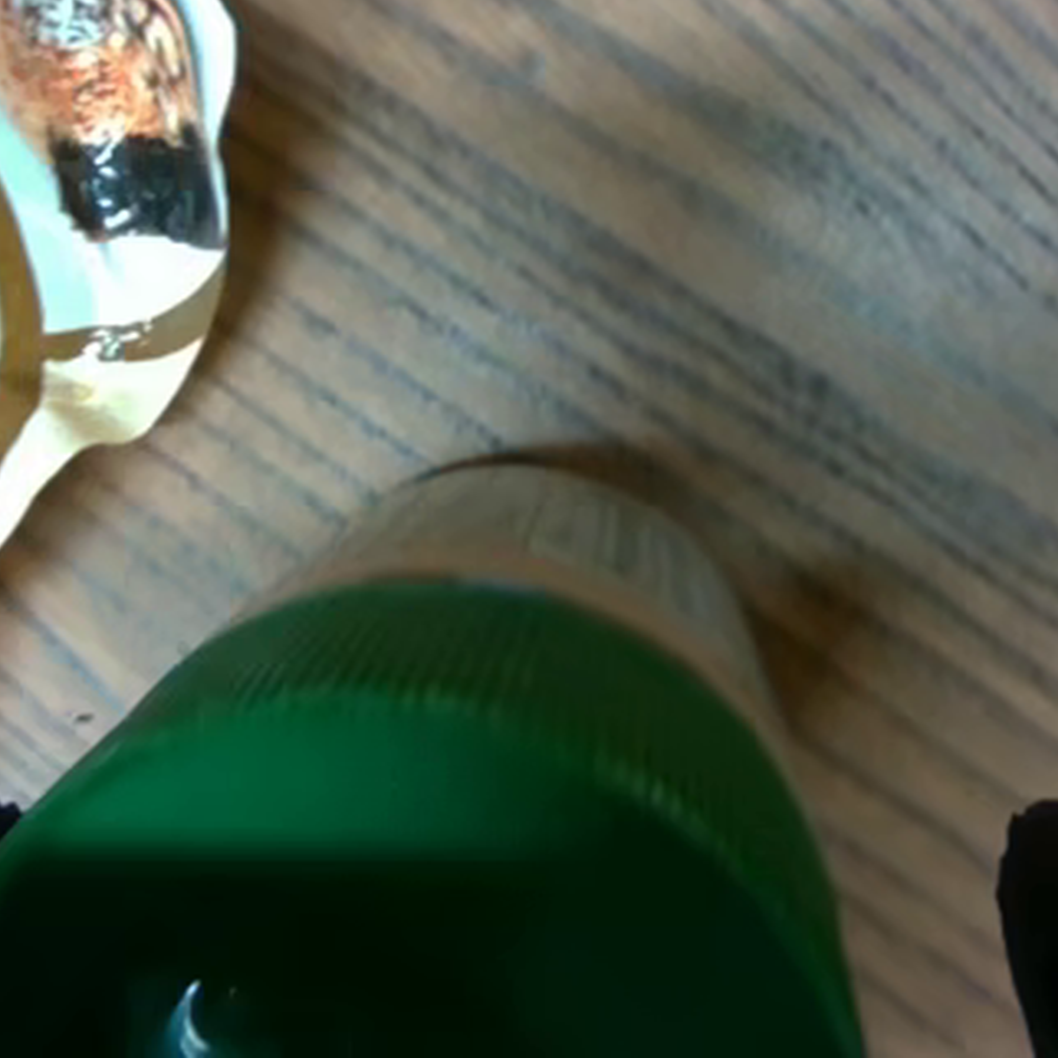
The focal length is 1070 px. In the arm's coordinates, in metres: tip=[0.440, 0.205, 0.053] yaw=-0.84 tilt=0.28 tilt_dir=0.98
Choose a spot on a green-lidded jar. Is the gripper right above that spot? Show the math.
Green-lidded jar: pixel (425, 839)
Where the gripper would land: (533, 853)
Offset right in the picture ≈ -0.004 m
Offset up in the picture ≈ 0.016 m
Picture right, in the arm's axes = (cos(yaw), sin(yaw)) = (cos(-0.84), sin(-0.84)) = (0.667, -0.745)
Picture up, in the arm's axes = (-sin(yaw), cos(yaw)) = (0.745, 0.667)
Move = offset right × picture right + offset up × picture up = -0.004 × (0.667, -0.745) + 0.016 × (0.745, 0.667) = (0.009, 0.014) m
New position = tip + move = (0.440, 0.205) + (0.009, 0.014) = (0.449, 0.219) m
Length of the move = √(0.009² + 0.014²) = 0.017 m
Lined up (within 0.02 m)? 0.017 < 0.02, so yes
